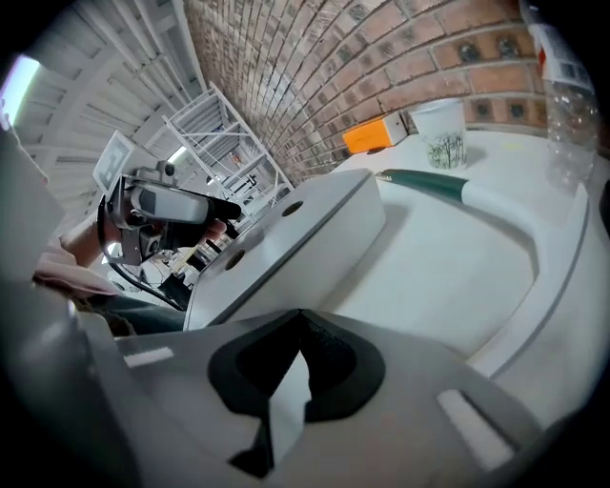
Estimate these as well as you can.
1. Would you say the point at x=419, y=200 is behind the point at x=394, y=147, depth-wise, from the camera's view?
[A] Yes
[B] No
[B] No
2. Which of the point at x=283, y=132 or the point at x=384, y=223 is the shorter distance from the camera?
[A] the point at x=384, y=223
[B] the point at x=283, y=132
[A] the point at x=384, y=223
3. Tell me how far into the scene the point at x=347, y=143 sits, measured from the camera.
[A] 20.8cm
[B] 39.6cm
[B] 39.6cm
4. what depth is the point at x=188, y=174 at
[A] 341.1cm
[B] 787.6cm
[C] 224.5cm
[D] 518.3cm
[A] 341.1cm
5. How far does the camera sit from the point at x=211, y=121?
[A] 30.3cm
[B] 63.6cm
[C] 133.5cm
[C] 133.5cm
